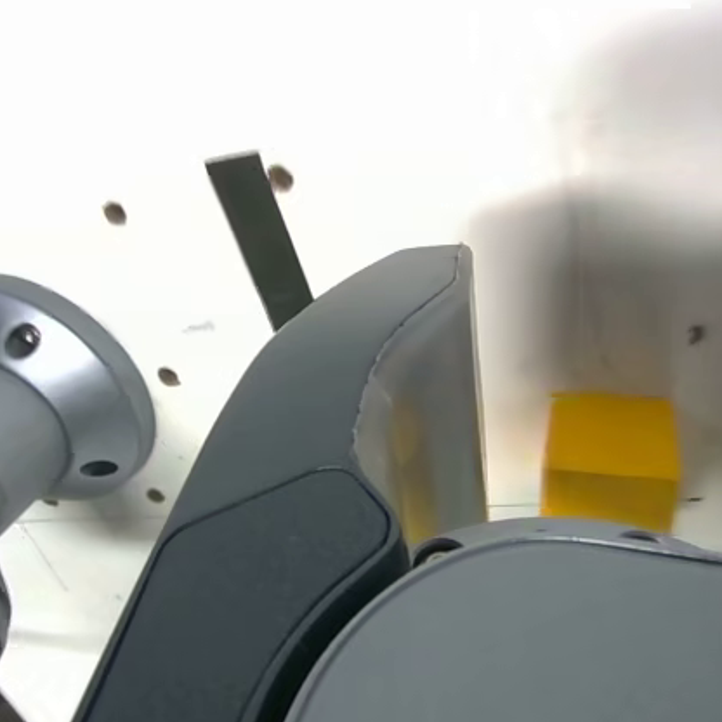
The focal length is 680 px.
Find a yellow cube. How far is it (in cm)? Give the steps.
Position in the image: (611, 457)
Edge pixels: (545, 452), (680, 467)
Size in pixels = sqrt((680 - 545)**2 + (467 - 452)**2) = 136 px
Physical size ~ 3.9 cm
Distance from the camera = focal length * physical size / size in pixels = 680 * 3.9 / 136 = 19.5 cm
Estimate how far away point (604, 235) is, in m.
0.203
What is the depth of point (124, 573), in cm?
33.0
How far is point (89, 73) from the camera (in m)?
0.207
